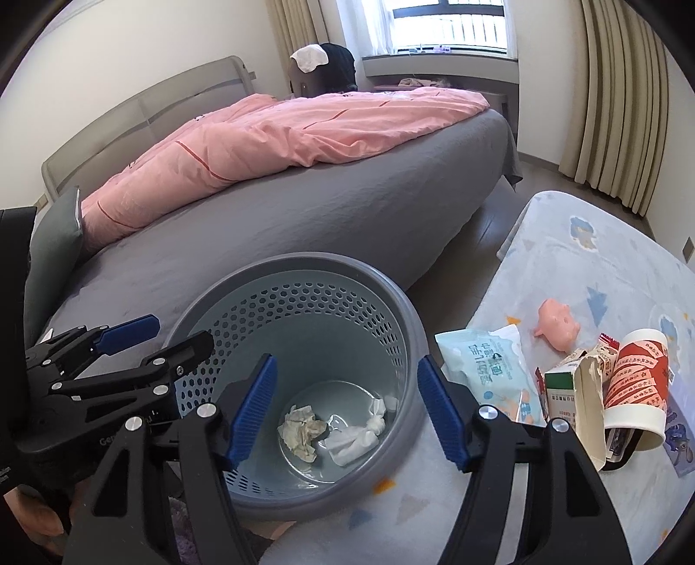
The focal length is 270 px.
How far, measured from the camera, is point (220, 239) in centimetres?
34.3

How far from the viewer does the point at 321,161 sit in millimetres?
430

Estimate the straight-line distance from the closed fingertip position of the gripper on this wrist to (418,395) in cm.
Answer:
6.8

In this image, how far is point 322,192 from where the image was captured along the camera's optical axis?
386 millimetres

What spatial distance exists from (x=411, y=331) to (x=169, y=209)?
0.539m

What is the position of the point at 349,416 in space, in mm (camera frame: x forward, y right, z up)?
(402, 1, -204)

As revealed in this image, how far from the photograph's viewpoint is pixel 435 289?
85.5cm

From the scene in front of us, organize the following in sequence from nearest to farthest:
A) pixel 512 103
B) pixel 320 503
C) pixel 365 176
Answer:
pixel 320 503 → pixel 365 176 → pixel 512 103

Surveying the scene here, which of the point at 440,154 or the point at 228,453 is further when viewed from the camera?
the point at 440,154

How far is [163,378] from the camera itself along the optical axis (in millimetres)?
99

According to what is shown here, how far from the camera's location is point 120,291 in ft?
1.024

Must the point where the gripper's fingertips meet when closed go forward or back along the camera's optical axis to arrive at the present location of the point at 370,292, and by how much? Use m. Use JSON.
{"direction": "forward", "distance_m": 0.134}

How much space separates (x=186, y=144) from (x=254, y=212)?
25.6cm

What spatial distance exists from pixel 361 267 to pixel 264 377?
6.99 inches

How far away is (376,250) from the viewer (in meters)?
0.444

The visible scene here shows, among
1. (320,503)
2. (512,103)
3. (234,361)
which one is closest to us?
(320,503)

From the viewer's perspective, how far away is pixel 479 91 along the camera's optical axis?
1376 millimetres

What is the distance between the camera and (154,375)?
0.096m

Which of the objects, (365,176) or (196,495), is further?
(365,176)

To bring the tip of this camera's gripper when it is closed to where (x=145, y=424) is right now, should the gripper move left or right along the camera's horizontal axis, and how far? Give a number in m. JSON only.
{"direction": "left", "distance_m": 0.067}

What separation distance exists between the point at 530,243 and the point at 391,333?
0.209m

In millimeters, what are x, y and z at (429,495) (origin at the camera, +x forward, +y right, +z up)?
(132, 54, -136)

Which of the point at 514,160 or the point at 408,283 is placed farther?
the point at 514,160

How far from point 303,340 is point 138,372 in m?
0.293

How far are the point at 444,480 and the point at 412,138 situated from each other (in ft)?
1.891

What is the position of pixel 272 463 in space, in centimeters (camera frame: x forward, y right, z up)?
(32.5, -11.3, -25.7)

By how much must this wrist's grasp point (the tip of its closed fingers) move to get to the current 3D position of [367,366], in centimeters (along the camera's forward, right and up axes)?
(24.5, 2.7, -7.2)
